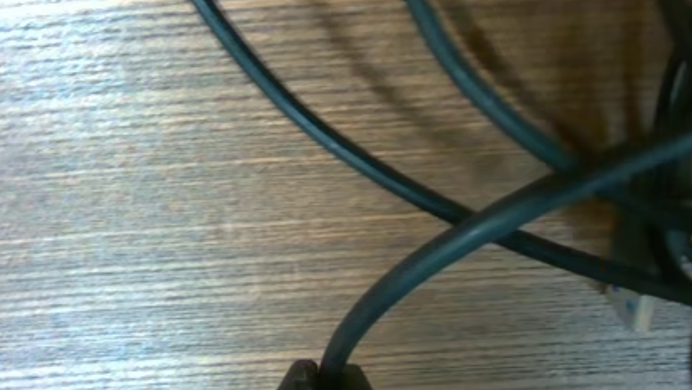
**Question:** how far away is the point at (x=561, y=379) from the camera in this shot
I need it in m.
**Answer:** It's roughly 0.138 meters from the lens.

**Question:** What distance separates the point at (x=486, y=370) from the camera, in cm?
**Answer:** The depth is 13.7 centimeters.

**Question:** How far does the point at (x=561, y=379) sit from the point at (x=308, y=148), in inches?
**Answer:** roughly 3.4 inches

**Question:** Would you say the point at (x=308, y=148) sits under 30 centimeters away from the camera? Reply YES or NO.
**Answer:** YES.

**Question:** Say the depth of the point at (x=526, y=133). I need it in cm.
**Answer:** The point at (x=526, y=133) sits about 11.8 centimeters away.

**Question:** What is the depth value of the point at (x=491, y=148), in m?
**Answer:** I'd say 0.121 meters.

